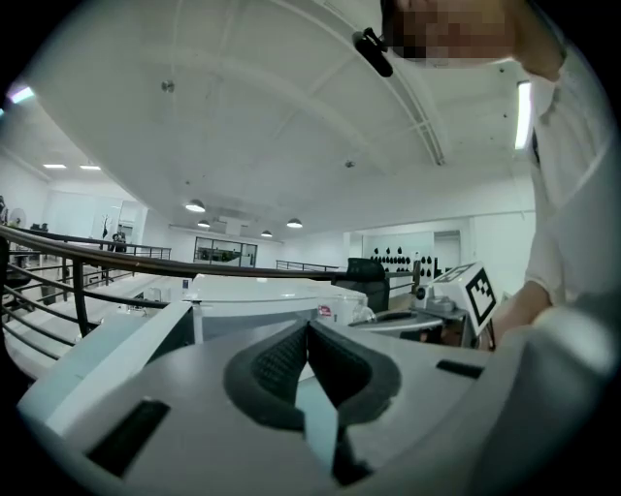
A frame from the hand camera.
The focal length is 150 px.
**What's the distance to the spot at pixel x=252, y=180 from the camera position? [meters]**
I'd say 4.263 m.

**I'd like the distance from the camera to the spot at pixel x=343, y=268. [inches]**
The depth is 189.6 in.

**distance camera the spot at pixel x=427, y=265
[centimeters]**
It's 407.6 cm away.

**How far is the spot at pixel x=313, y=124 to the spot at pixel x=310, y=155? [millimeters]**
Looks like 909 mm.

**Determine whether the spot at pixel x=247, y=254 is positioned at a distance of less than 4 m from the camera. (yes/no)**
No.

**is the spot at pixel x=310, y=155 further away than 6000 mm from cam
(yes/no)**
No.

